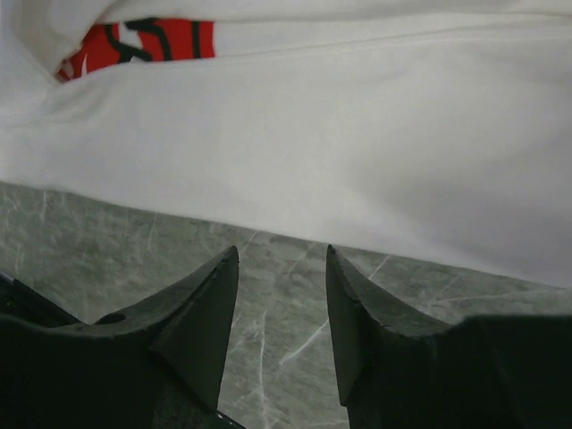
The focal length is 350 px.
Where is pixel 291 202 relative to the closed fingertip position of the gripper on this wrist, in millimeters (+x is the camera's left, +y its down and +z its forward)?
(-4, -25, 72)

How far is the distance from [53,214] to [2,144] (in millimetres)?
79

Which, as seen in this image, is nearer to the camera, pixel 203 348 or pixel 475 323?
pixel 475 323

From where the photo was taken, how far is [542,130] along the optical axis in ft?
0.499

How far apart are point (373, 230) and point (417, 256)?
28 millimetres

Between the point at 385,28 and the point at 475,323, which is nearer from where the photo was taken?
the point at 475,323

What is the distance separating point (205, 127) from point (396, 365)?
20.8cm

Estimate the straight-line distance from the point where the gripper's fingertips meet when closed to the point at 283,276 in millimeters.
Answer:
101

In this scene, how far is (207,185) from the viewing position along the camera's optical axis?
24.2 centimetres

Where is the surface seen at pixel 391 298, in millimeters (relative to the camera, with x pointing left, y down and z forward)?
(-25, 22, 90)

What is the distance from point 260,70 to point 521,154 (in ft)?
0.456

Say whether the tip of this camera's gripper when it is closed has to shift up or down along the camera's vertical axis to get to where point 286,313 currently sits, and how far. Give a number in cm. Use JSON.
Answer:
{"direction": "down", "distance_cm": 5.5}

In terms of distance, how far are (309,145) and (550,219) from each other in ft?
0.409

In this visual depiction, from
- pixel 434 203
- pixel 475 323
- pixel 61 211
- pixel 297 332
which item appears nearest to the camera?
pixel 475 323

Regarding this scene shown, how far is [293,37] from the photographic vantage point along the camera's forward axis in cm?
18.3

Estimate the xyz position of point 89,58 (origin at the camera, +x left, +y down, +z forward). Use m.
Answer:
(0.148, -0.112, 0.253)

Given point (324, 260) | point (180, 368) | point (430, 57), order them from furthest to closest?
point (324, 260)
point (430, 57)
point (180, 368)

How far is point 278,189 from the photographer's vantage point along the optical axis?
0.222 metres

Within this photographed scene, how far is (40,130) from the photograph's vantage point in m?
0.302

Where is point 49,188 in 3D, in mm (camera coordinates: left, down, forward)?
(218, -22, 311)

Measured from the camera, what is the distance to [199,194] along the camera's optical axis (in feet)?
0.812

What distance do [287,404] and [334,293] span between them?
8.97 inches

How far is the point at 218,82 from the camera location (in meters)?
0.212

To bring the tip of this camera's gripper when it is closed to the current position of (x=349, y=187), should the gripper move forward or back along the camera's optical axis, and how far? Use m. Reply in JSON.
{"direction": "forward", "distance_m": 0.052}

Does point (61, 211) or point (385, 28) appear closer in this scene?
point (385, 28)

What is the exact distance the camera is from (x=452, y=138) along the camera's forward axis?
169mm

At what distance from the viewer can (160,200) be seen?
26.2cm
